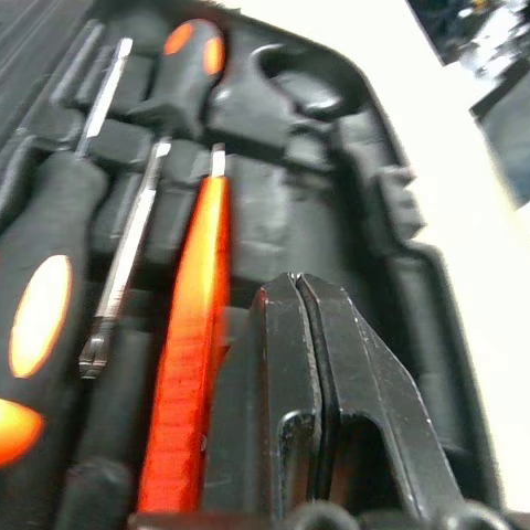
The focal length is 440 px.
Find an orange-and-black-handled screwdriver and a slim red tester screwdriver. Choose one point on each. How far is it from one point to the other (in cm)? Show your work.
Orange-and-black-handled screwdriver: pixel (8, 331), depth ≈ 8.6 cm
Slim red tester screwdriver: pixel (188, 331), depth ≈ 10.1 cm
Gap across the image ≈ 3.4 cm
Depth gap = 10.1 - 8.6 = 1.5 cm
Straight-line distance = sqrt(gap across the image^2 + depth gap^2) = sqrt(3.4^2 + 1.5^2) = 3.7 cm
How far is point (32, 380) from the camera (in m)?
0.085
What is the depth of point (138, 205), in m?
0.126
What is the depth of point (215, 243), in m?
0.121
